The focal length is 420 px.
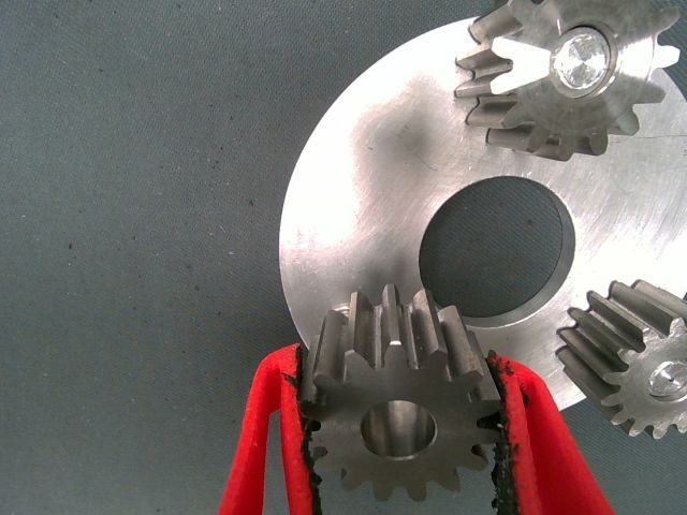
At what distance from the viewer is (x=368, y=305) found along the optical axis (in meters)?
0.10

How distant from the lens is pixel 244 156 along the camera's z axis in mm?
128

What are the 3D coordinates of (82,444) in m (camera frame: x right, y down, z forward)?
(-0.104, 0.070, 0.160)

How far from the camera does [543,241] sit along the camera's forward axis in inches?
5.62

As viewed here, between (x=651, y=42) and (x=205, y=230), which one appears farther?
(x=205, y=230)

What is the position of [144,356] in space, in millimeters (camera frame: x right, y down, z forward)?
(-74, 34, 149)

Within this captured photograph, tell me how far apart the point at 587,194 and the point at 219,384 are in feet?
0.47

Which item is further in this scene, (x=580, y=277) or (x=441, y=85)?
(x=580, y=277)

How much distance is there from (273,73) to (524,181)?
85 millimetres

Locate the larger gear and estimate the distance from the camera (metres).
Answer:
[399,397], 0.080 metres

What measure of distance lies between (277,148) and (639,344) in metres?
0.12

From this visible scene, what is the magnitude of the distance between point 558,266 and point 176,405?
148mm

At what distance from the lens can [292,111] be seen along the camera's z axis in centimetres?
12.5

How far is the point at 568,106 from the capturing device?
9.5 centimetres

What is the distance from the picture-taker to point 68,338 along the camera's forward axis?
0.475ft

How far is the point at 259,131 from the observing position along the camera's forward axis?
0.13 m

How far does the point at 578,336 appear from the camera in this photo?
141mm

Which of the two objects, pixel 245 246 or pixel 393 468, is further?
pixel 245 246
